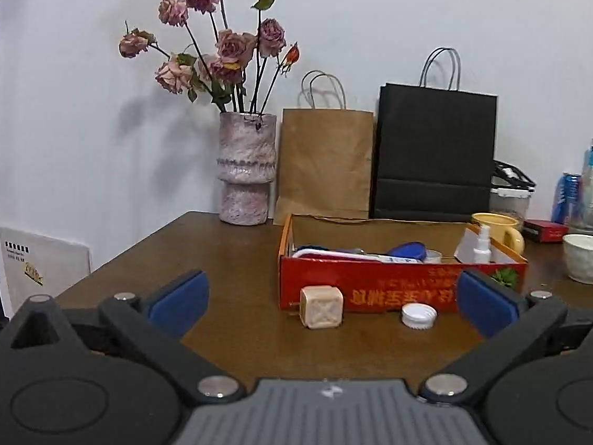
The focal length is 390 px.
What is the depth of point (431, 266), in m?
0.456
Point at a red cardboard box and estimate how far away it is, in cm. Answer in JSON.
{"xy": [400, 289], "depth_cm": 46.0}
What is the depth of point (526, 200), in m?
0.810
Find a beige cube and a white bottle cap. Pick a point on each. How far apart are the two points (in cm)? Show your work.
Beige cube: pixel (321, 306), depth ≈ 41.6 cm
White bottle cap: pixel (419, 316), depth ≈ 43.1 cm
Difference in the image plane ≈ 11.6 cm
Depth difference = 43.1 - 41.6 = 1.5 cm
Distance = sqrt(difference in the image plane^2 + depth difference^2) = sqrt(11.6^2 + 1.5^2) = 11.7 cm
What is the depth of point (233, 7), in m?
0.870
